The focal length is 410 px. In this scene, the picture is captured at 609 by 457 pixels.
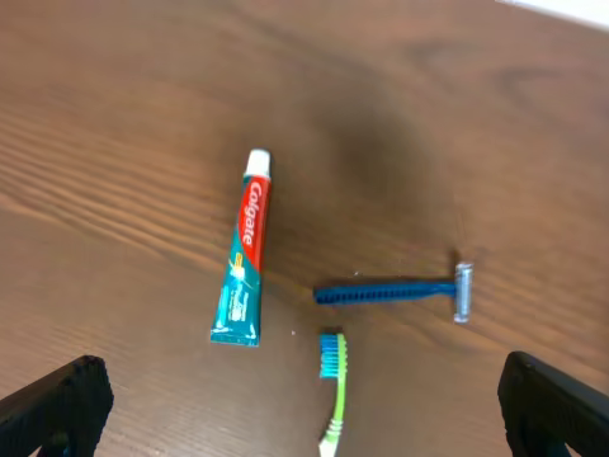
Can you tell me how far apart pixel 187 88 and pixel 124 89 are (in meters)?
0.05

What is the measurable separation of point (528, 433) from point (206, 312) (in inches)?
9.66

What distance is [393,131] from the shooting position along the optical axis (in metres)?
0.36

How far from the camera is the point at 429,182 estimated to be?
34.6 cm

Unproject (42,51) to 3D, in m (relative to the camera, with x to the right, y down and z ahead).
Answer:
(-0.237, -0.160, 0.364)

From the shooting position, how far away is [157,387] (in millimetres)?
281

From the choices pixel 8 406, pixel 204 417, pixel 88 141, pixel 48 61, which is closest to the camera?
pixel 8 406

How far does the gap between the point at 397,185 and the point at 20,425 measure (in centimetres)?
31.1

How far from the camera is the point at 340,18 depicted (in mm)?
395

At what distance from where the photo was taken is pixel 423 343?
0.995 ft

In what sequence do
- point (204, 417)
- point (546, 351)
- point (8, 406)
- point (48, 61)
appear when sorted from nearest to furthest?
point (8, 406) → point (204, 417) → point (546, 351) → point (48, 61)

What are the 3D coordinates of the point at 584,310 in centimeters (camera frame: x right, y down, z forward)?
(21.5, 6.3, 31.9)

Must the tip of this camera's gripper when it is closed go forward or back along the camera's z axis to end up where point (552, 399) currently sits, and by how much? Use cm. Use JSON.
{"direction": "back", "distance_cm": 1.8}

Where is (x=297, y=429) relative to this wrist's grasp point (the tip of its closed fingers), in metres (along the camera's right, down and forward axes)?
(-0.002, 0.103, 0.184)

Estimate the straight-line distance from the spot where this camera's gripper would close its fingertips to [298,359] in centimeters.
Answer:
20.7

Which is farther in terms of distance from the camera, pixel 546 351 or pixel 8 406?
pixel 546 351

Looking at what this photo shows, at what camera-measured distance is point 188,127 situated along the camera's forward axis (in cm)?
34.8

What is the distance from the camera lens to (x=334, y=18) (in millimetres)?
395

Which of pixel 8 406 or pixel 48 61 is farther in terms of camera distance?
pixel 48 61

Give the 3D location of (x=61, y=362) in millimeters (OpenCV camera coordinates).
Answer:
(-170, 94, 282)

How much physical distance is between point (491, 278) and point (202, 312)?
222mm

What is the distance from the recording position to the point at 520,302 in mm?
318

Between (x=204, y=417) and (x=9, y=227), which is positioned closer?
(x=204, y=417)

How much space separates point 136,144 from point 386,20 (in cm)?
26.1

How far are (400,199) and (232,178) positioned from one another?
0.14 metres

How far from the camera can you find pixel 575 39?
40.5 cm

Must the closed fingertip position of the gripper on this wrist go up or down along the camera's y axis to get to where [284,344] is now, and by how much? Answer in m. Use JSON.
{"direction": "down", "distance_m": 0.050}
